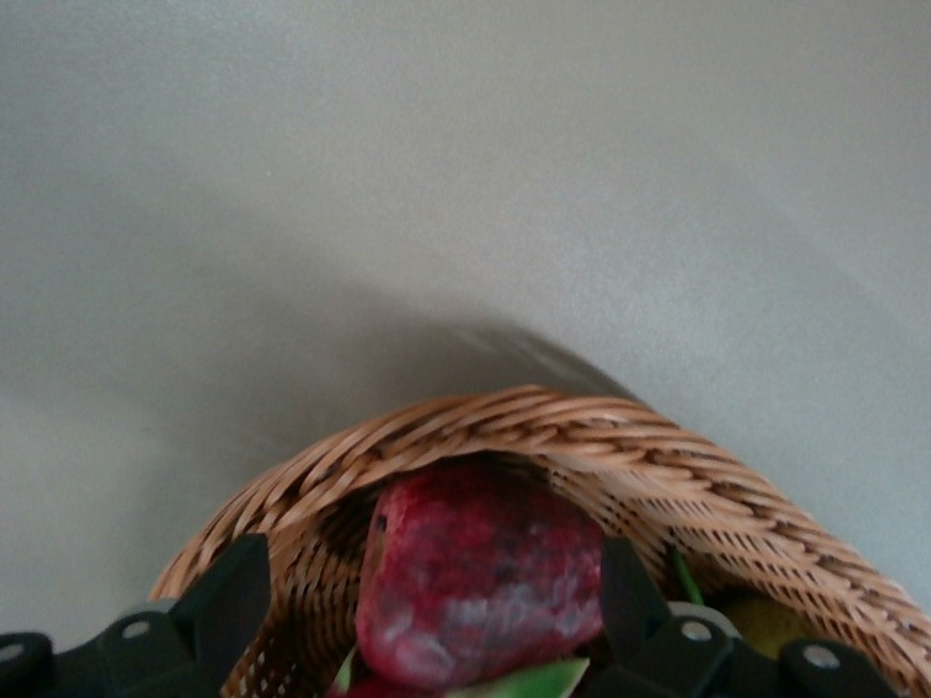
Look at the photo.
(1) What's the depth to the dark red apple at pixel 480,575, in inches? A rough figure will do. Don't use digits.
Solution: Seven inches
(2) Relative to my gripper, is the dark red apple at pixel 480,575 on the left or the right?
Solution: Right
